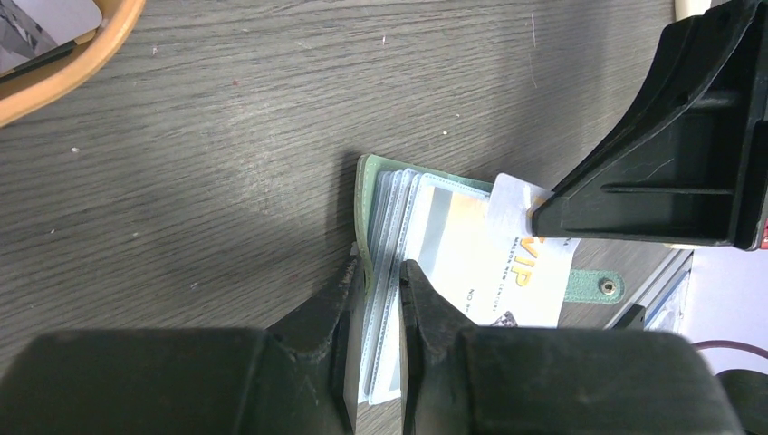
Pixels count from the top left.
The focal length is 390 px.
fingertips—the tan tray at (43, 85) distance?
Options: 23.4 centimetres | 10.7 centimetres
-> 10.7 centimetres
